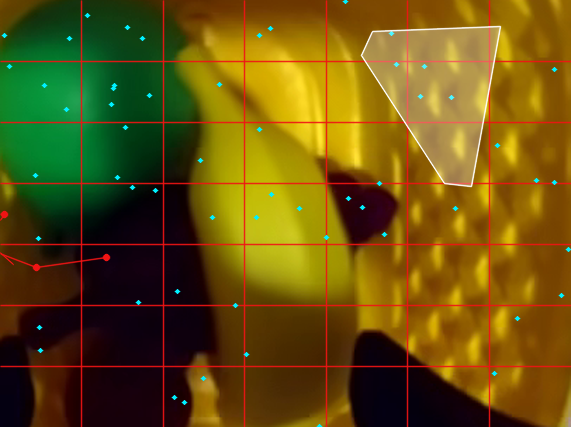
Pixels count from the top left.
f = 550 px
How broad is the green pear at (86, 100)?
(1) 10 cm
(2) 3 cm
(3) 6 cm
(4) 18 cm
3
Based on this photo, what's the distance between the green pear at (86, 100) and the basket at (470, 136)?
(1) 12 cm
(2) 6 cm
1
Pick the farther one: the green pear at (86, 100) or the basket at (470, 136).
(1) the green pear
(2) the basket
2
